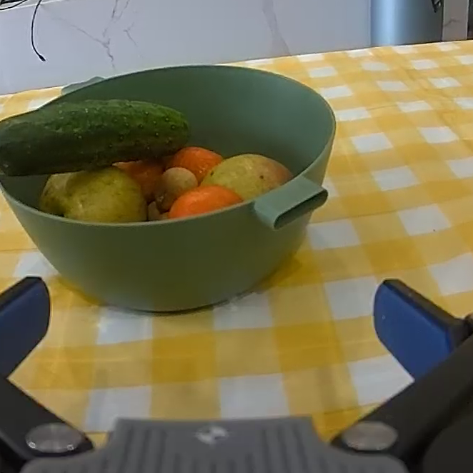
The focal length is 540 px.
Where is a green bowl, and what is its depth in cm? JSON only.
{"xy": [186, 264], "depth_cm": 23.8}
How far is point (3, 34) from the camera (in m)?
1.666
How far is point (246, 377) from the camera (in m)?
0.238
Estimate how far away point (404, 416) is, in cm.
6.1
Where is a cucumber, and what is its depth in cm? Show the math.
Pixel: (63, 135)
Edge pixels: (83, 102), (90, 169)
Size in the image = sqrt((90 - 83)^2 + (169 - 102)^2) = 67 px
Actual size ≈ 3.7 cm
Distance = focal length * actual size / size in the image = 540 * 3.7 / 67 = 29.8 cm
